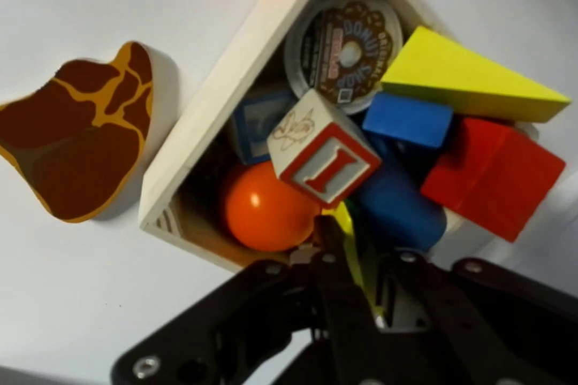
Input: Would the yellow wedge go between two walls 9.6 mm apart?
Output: No.
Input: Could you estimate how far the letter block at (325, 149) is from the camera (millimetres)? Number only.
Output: 143
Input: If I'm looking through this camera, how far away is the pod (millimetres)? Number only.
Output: 155
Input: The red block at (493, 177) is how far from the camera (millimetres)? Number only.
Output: 151
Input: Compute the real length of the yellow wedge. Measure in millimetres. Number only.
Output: 57
